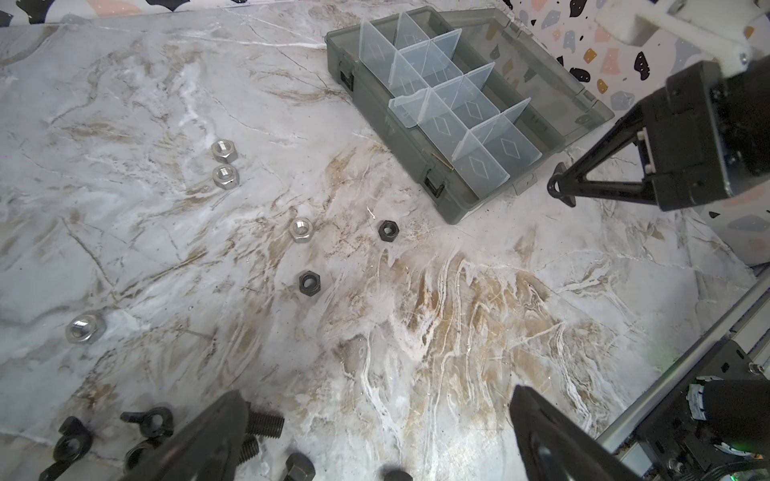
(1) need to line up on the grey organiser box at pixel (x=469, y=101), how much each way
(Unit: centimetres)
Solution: Correction is 12.9 centimeters to the right and 9.6 centimeters up.
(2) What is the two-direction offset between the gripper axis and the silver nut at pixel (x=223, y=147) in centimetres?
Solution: Move the gripper 18.0 centimeters to the left and 4.9 centimeters up.
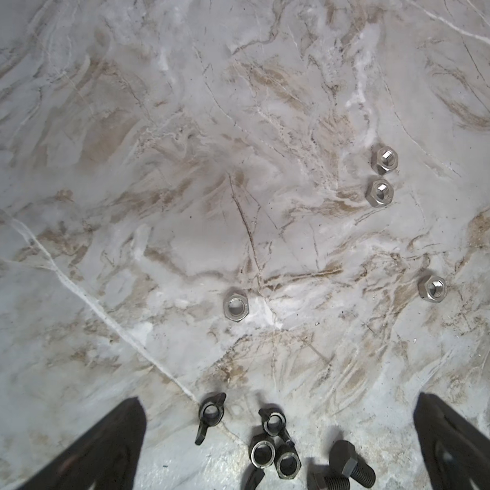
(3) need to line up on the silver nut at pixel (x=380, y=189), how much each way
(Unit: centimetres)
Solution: Correction is 10.7 centimeters to the right and 1.9 centimeters up.
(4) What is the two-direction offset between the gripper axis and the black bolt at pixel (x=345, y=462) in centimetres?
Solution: Move the gripper 5.4 centimeters to the right and 15.5 centimeters down.
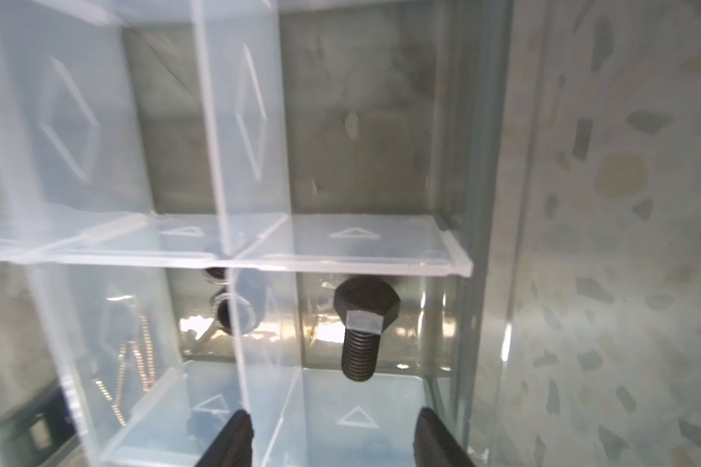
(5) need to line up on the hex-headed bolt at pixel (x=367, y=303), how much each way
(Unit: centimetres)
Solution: Correction is 1.5 centimeters to the right and 0.7 centimeters up.
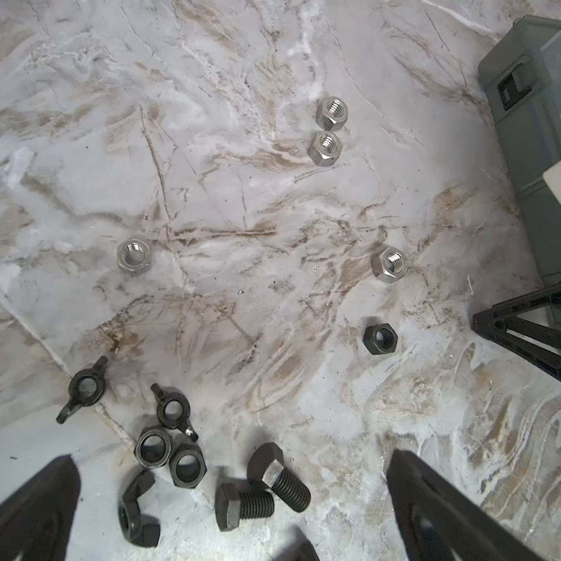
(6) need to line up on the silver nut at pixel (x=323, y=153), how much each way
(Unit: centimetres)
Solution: Correction is 7.6 centimeters to the right and 7.0 centimeters up.
